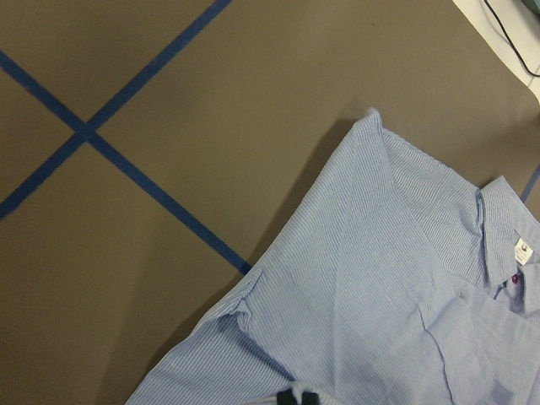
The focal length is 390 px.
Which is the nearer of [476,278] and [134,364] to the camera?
[134,364]

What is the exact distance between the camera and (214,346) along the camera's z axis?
1.029 ft

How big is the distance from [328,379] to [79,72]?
324 millimetres

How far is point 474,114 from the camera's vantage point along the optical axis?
1.521ft

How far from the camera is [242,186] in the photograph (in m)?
0.347

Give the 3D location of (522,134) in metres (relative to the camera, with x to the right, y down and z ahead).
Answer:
(0.317, -0.088, 0.491)

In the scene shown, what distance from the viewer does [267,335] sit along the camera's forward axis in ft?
1.038

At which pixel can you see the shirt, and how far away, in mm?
(363, 321), 372 mm

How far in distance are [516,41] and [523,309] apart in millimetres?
467

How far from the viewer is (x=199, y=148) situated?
33.5cm

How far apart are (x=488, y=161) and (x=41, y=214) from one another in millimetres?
465

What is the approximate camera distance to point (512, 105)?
0.489 meters

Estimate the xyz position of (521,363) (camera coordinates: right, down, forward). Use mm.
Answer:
(287, 182, 447)

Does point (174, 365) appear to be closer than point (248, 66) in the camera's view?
Yes

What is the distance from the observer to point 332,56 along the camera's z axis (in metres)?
0.396

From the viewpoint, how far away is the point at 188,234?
0.324 m

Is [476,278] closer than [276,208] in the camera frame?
No

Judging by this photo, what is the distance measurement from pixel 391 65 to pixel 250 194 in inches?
8.58
